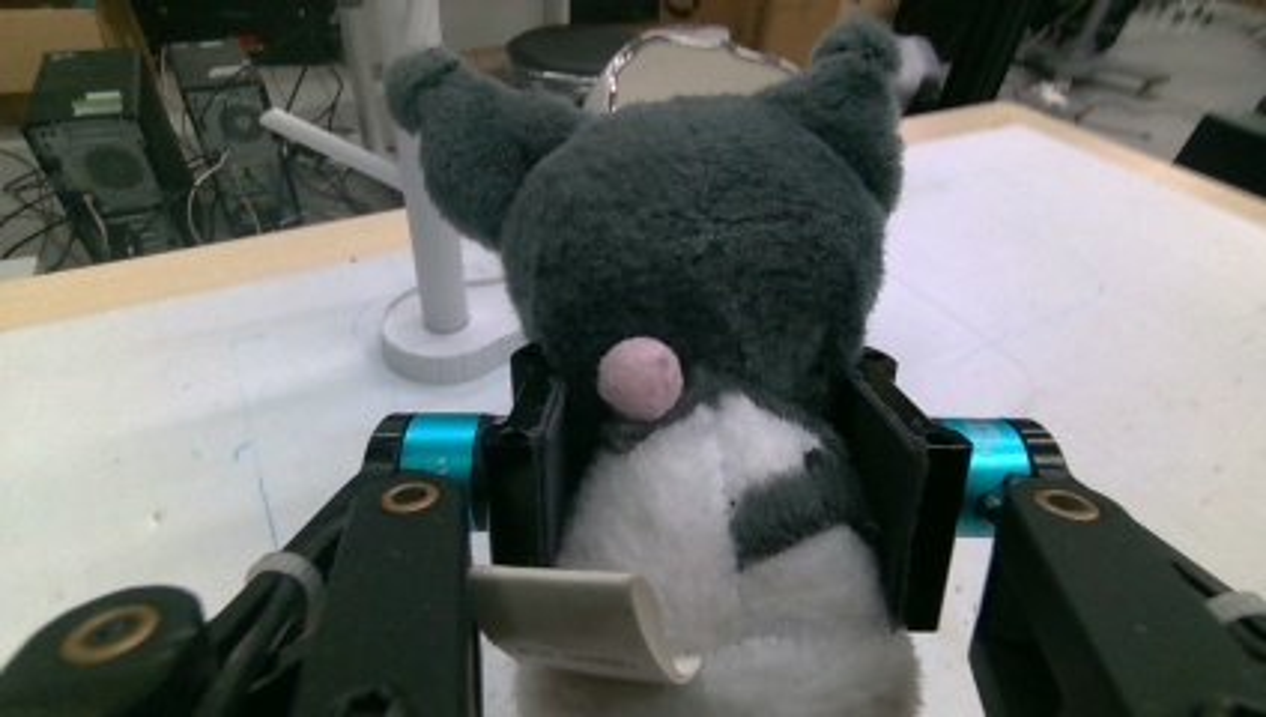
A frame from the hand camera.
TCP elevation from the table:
120 mm.
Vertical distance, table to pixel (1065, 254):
0 mm.
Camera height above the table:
199 mm.
